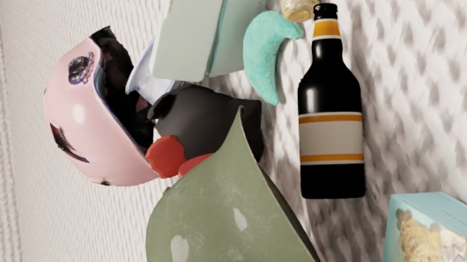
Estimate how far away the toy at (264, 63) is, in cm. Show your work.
Edges: (282, 14), (254, 89)
True span: about 9.0 cm
Span in pixels = sqrt((282 - 254)^2 + (89 - 14)^2) = 80 px
Focal length: about 810 px
Depth = focal length * true span / span in pixels = 810 * 9.0 / 80 = 91.1 cm
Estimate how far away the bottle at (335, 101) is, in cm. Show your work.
Edges: (325, 2), (333, 199)
True span: about 18.4 cm
Span in pixels = sqrt((333 - 325)^2 + (199 - 2)^2) = 197 px
Depth = focal length * true span / span in pixels = 810 * 18.4 / 197 = 75.7 cm
